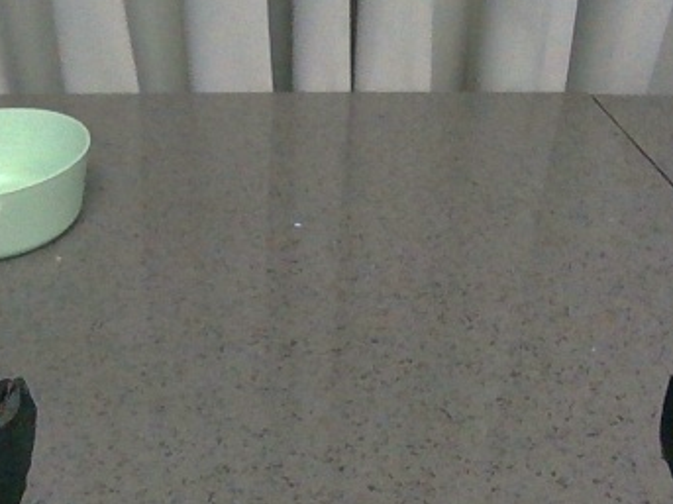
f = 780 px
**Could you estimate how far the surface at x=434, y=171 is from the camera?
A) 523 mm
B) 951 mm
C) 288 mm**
A

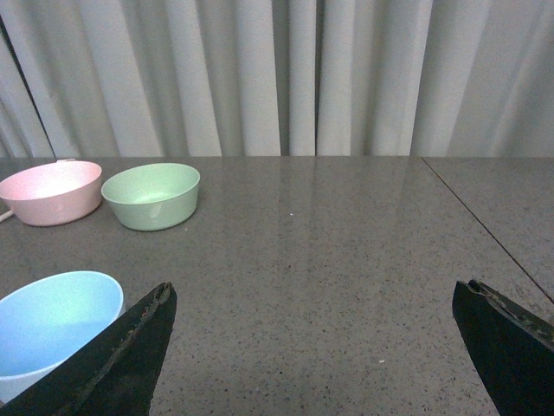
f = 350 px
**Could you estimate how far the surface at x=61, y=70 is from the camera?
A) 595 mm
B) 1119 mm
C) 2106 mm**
A

